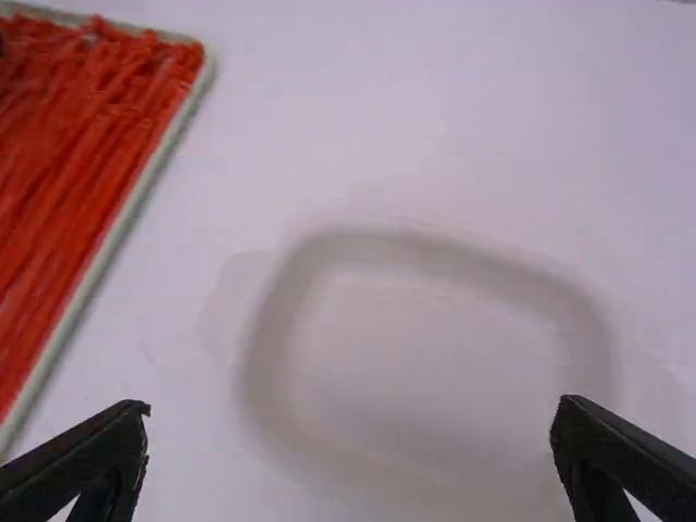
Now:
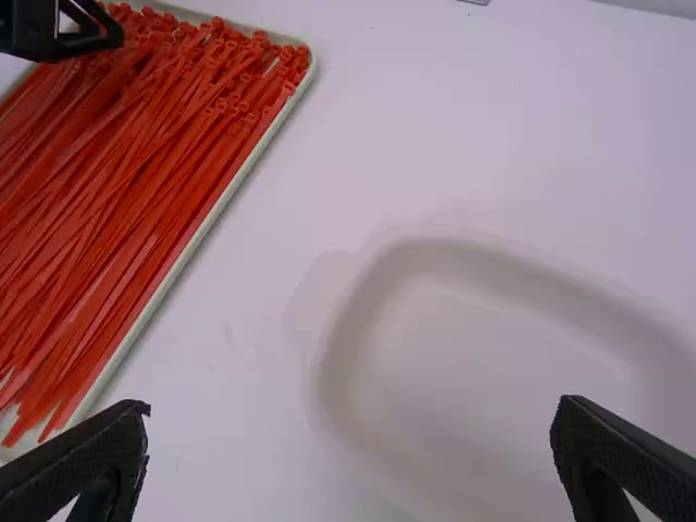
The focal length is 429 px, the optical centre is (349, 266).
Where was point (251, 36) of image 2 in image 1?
[138, 36]
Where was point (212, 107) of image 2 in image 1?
[103, 115]
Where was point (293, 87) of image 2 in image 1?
[188, 86]
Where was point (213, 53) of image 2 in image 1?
[98, 58]
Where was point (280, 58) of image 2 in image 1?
[171, 57]
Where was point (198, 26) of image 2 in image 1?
[77, 29]
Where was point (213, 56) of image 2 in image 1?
[98, 60]
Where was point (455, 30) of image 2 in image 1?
[349, 14]
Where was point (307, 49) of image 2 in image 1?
[199, 45]
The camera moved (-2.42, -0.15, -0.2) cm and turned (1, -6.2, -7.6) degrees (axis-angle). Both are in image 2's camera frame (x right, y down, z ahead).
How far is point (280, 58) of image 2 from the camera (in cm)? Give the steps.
In image 1: (171, 57)
Lens distortion: small
Without the rotation = (171, 57) rotated by (-1, 6.2, 7.6) degrees = (251, 55)
Shift in x = 251 - 280 = -29 px
Pixels from centre = 251 - 349 = -98 px
Depth = (focal length * move right - pixels from centre * move ahead) / shift = (429 * (-2.42) - (-98) * (-0.2)) / (-29) = (-1038.18 - 19.6) / (-29) = -1057.78 / (-29) = 36.5 cm
